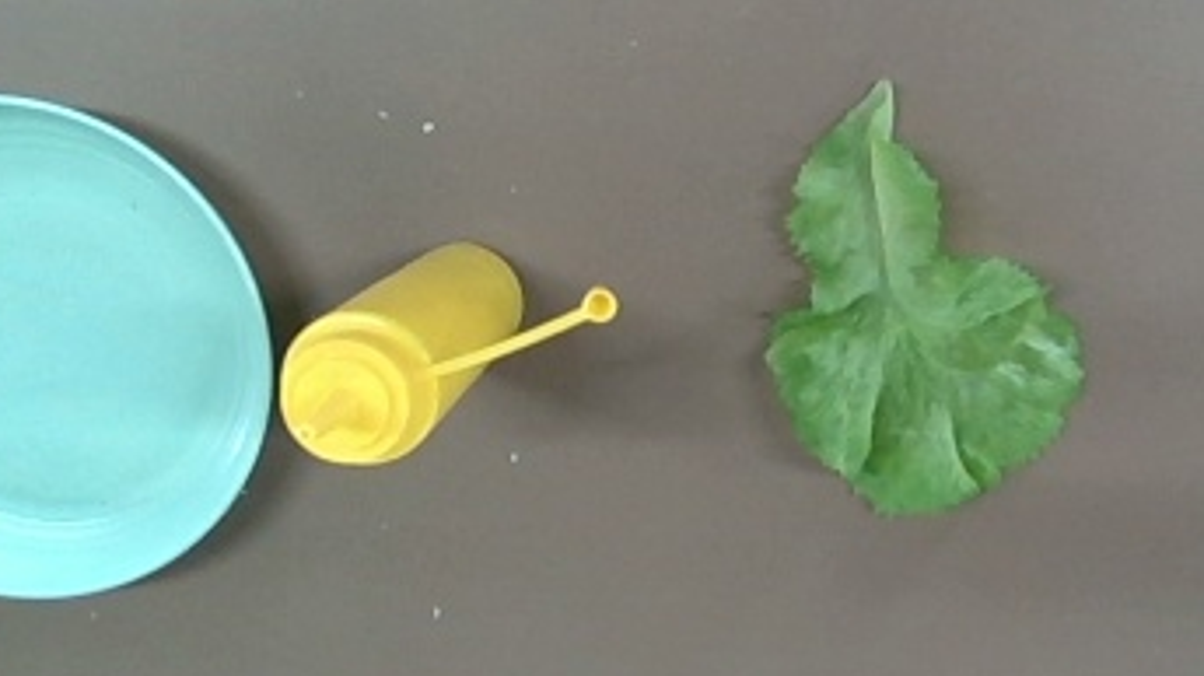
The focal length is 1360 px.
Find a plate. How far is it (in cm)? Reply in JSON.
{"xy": [8, 330], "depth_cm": 53.4}
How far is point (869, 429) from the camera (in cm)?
53.6
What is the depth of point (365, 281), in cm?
53.8
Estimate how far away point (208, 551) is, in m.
0.56
